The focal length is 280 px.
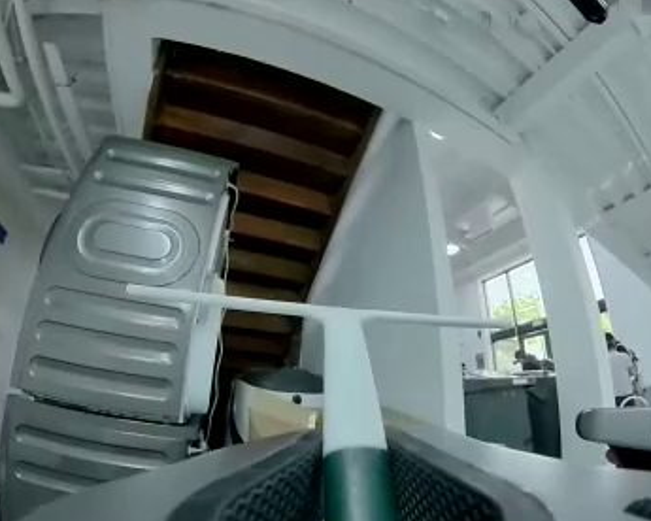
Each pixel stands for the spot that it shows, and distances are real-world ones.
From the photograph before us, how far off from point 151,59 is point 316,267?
159.1cm

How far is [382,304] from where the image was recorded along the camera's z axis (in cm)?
138.6

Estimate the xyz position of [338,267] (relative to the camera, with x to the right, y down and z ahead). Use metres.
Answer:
(0.096, 0.047, 2.075)

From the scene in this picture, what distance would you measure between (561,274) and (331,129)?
1542 millimetres

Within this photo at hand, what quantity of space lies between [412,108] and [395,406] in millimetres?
1491

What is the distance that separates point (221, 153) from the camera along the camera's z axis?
162.1 cm

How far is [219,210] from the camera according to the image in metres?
0.897

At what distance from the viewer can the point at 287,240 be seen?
1.923 m

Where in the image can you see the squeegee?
[348,421]

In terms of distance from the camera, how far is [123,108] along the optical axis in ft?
4.534

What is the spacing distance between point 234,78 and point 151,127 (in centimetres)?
52.3

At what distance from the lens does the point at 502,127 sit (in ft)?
4.892

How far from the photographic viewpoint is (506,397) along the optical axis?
104.9 centimetres

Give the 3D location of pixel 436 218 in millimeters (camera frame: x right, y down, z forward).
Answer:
(492, -197, 1214)

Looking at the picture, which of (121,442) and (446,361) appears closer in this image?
(121,442)

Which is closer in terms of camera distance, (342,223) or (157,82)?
(157,82)

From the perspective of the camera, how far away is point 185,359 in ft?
2.246

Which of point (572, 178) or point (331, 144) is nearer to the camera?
point (331, 144)
